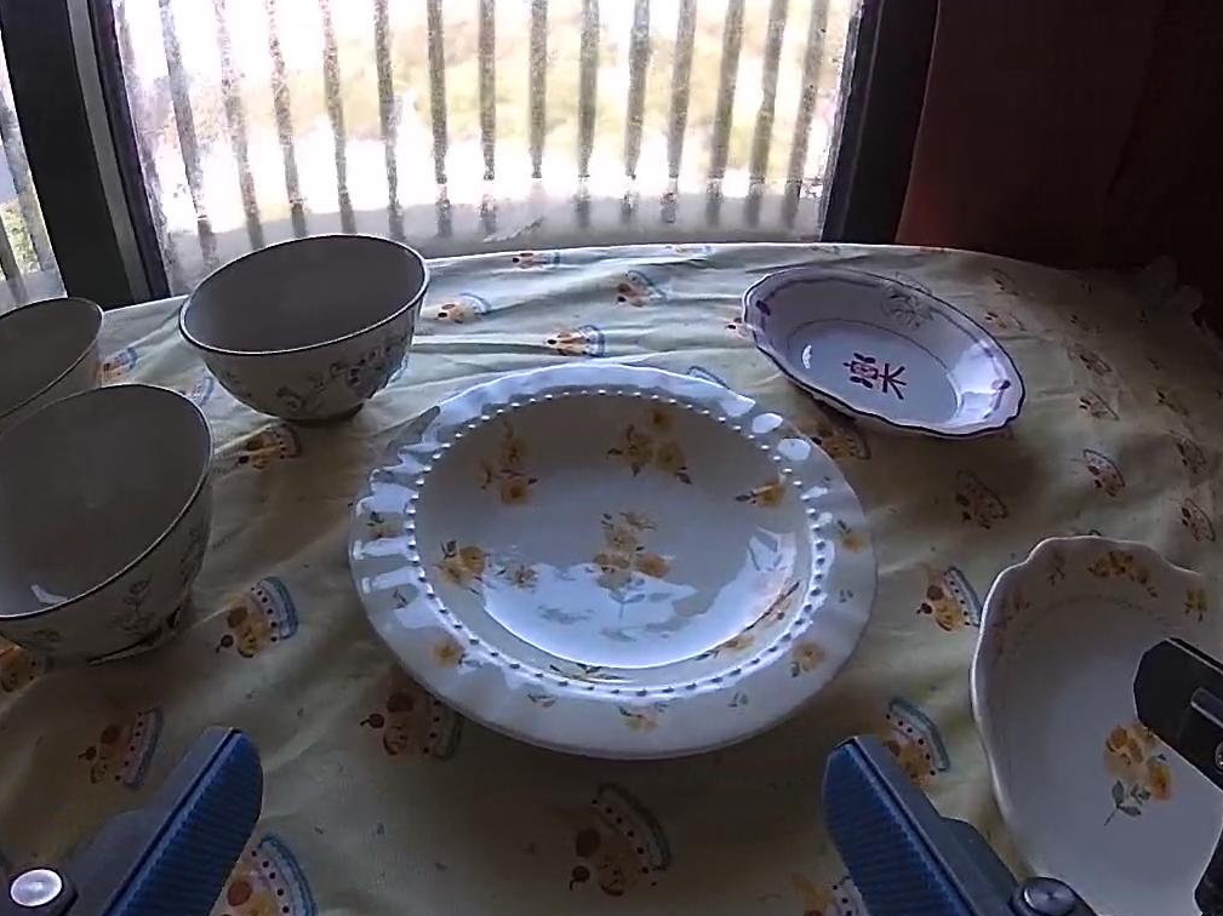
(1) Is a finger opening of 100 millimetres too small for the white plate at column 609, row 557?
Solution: yes
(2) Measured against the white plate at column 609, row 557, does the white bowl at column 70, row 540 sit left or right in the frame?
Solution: left
